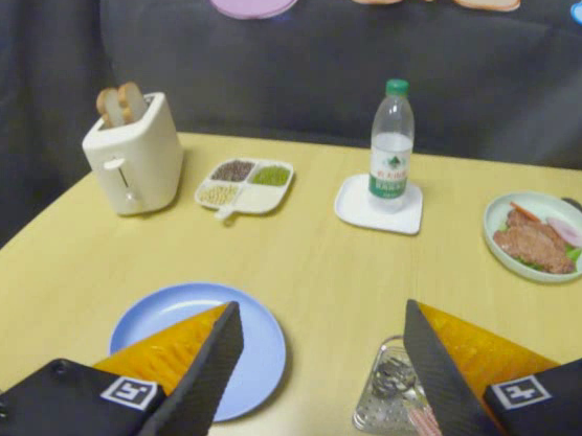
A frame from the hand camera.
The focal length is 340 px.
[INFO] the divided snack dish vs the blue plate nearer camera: the blue plate
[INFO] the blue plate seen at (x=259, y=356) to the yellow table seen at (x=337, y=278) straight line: 6.2 inches
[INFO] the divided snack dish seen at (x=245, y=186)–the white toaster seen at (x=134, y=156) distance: 8.1 inches
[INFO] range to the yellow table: 16.8 inches
